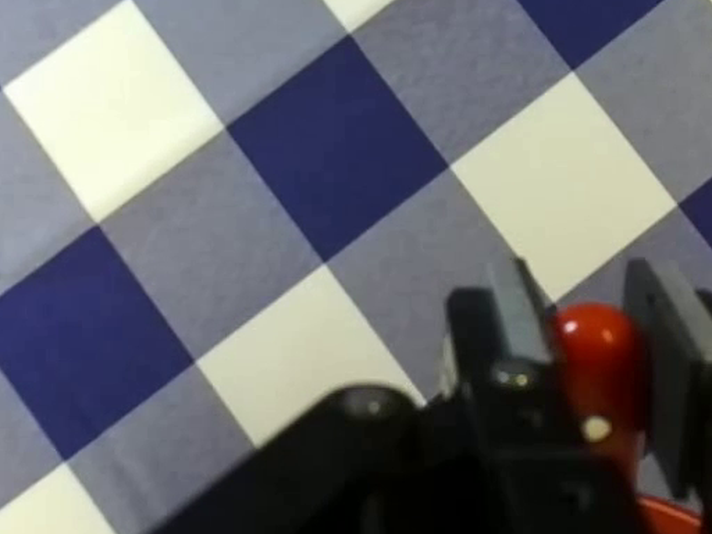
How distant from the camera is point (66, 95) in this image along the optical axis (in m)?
0.266

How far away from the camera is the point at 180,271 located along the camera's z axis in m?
0.263

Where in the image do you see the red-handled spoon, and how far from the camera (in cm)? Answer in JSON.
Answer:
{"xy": [602, 352], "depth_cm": 15.9}

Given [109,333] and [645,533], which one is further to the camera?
[109,333]

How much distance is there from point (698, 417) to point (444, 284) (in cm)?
12.6

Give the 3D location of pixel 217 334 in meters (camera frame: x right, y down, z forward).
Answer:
(-0.035, 0.017, 0.262)

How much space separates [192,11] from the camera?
0.266 meters

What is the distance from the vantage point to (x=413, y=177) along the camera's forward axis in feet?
0.858

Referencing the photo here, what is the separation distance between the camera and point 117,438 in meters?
0.261

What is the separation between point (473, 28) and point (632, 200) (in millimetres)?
61

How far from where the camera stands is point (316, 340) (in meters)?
0.261

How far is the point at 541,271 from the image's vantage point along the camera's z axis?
259 mm

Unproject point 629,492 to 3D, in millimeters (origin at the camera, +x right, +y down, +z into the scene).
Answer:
(26, 22, 99)

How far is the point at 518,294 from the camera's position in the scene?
155 millimetres

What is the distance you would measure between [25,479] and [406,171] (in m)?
0.123

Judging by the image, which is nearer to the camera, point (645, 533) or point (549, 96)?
point (645, 533)

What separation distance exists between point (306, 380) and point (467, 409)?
0.453ft
